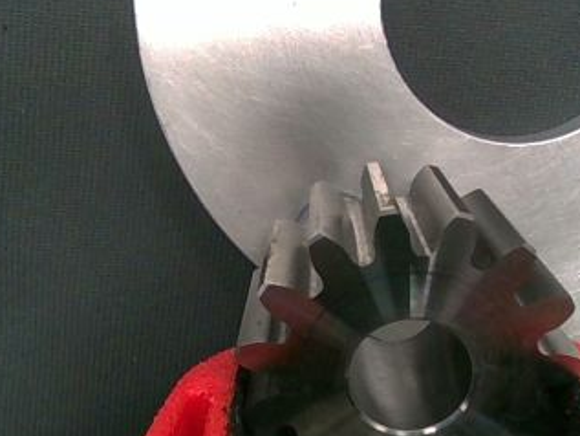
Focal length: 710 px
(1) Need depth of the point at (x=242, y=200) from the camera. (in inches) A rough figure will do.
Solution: Somewhere near 5 inches.
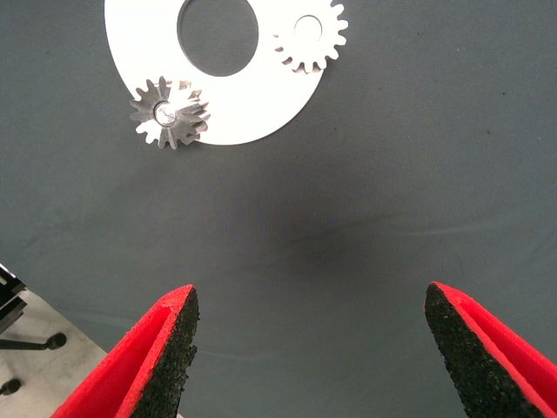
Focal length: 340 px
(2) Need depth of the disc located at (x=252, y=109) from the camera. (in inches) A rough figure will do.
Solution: Somewhere near 8 inches.
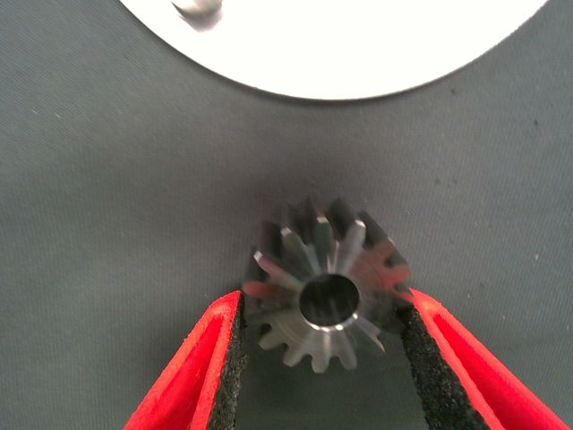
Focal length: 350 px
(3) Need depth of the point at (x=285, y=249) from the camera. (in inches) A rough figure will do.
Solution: Somewhere near 3 inches.
